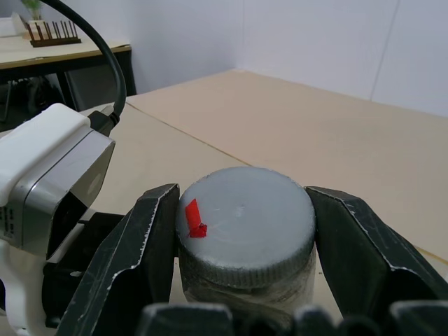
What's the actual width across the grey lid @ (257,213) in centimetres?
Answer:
4.3 cm
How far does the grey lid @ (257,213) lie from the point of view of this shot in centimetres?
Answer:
8.8 cm
